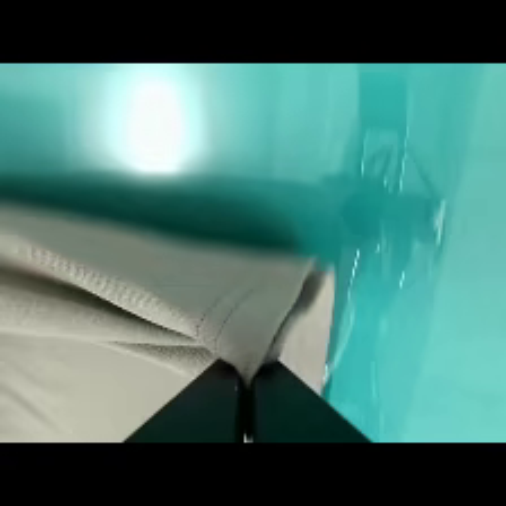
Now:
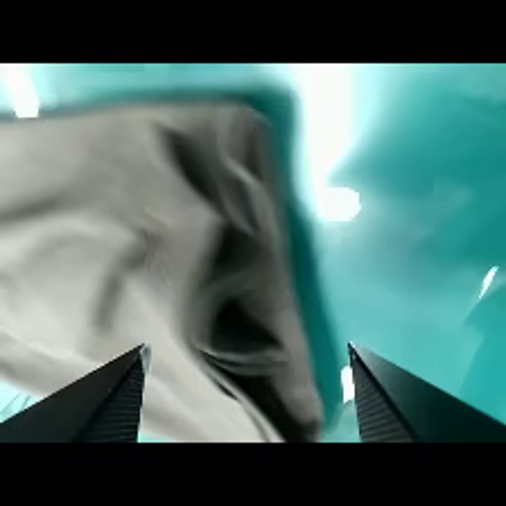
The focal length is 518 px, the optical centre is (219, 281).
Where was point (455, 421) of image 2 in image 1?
on the gripper
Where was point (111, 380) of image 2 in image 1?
on the gripper
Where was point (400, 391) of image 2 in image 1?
on the gripper
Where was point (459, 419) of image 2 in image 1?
on the gripper
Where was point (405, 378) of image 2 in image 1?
on the gripper
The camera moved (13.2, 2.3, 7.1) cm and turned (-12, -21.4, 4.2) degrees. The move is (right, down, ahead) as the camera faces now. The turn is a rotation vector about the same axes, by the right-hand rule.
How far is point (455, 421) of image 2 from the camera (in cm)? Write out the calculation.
Same point in image 1: it moves with the camera, so can't triangulate
Depth ≈ 11.7 cm
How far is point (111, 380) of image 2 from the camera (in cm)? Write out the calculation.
Same point in image 1: it moves with the camera, so can't triangulate
Depth ≈ 13.5 cm
